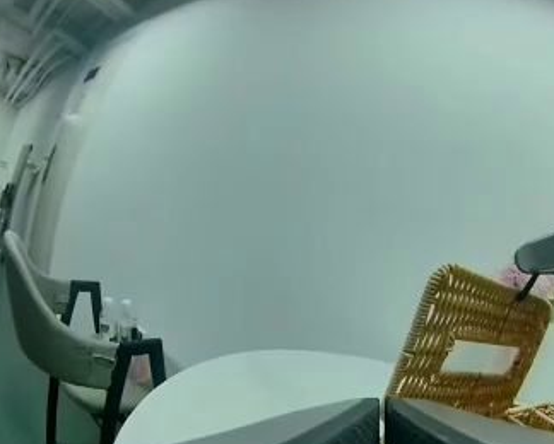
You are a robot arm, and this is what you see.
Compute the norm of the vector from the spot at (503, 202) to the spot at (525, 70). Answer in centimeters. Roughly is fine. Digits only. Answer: 48
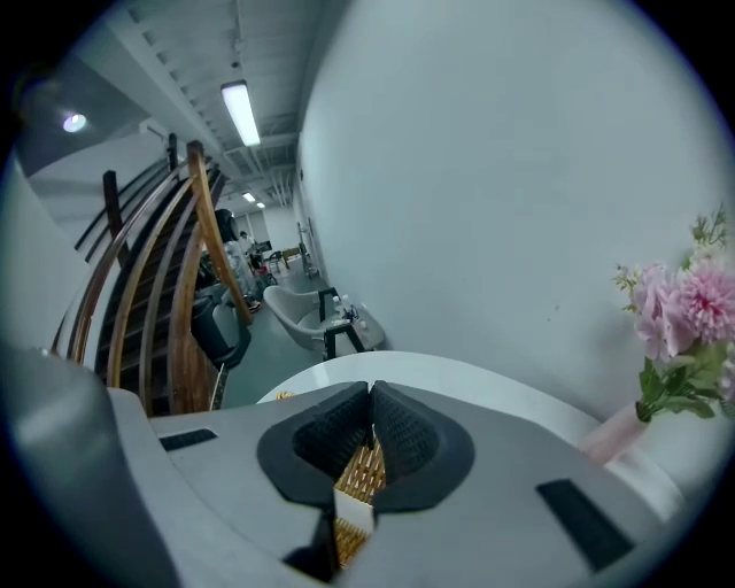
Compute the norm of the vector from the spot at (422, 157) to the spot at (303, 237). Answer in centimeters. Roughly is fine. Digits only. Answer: 367
